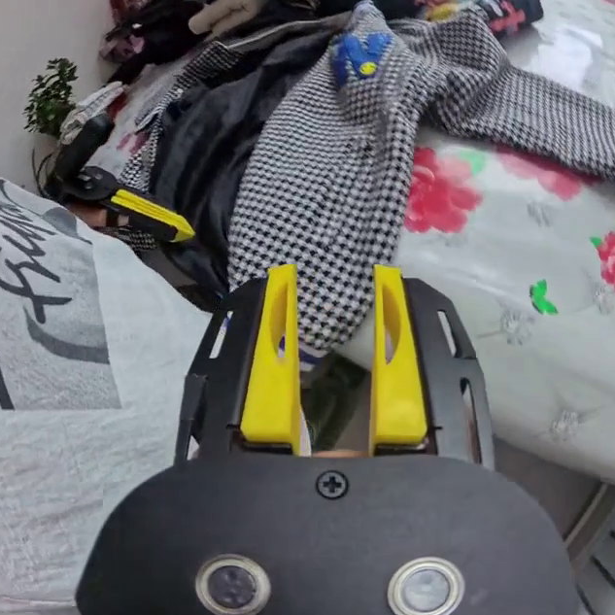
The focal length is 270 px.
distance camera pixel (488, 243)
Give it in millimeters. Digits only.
281
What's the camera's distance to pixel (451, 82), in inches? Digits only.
10.8
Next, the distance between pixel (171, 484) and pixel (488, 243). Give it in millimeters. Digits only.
359
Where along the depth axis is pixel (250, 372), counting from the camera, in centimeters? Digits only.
7.9
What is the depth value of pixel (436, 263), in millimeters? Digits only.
300
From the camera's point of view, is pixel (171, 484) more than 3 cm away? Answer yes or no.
Yes.
